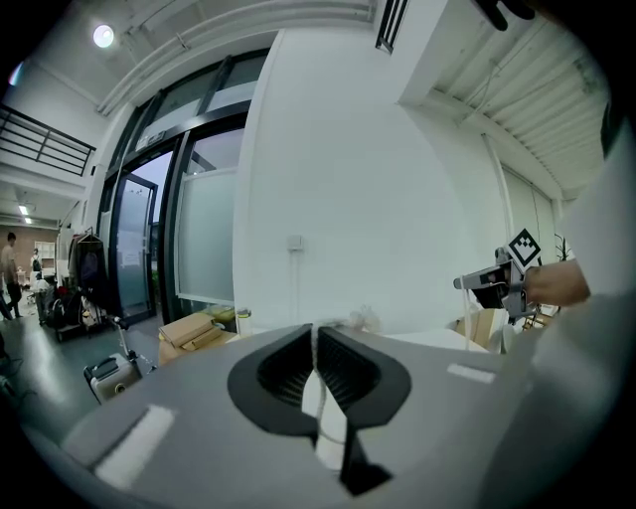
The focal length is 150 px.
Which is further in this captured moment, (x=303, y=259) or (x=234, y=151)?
(x=234, y=151)

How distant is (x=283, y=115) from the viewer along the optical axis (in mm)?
842

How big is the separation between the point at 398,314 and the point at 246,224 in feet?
3.50

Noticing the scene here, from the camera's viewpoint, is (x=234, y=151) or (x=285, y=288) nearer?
(x=285, y=288)

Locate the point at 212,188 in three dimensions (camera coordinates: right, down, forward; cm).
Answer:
(-98.0, -60.6, 119.9)

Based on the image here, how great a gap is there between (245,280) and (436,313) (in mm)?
1252

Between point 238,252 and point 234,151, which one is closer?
point 238,252

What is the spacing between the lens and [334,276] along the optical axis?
828 millimetres

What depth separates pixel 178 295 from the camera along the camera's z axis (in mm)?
1167

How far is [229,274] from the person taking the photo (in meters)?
1.18

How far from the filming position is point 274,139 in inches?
33.09

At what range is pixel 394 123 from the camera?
2.738 feet

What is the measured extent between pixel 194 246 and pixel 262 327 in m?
1.05

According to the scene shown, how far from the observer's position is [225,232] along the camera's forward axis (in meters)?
1.19

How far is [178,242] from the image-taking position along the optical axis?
3.904 feet

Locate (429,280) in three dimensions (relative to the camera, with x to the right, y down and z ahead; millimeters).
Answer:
(737, 186, 822)

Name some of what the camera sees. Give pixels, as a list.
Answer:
- cord (322, 398)

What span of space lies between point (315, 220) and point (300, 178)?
273 millimetres
